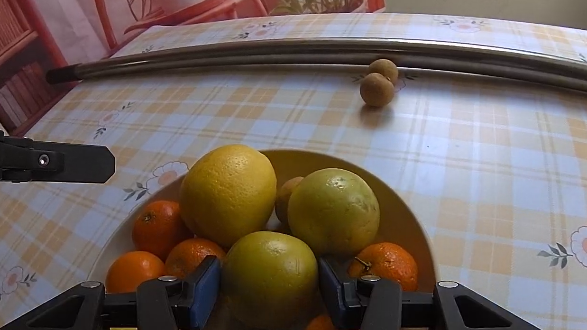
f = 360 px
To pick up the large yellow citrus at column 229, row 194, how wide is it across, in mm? The large yellow citrus at column 229, row 194: about 52 mm.
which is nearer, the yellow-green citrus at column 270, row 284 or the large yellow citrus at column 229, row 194 The nearer one is the yellow-green citrus.
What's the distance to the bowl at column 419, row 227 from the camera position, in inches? Its depth is about 6.3 in.
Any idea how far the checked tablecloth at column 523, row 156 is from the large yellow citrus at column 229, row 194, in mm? Roughly 199 mm in a straight line.
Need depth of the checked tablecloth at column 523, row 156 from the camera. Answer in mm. It's roughly 200 mm from the lens.
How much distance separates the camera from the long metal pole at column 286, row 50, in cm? I'd estimate 34.2 cm.
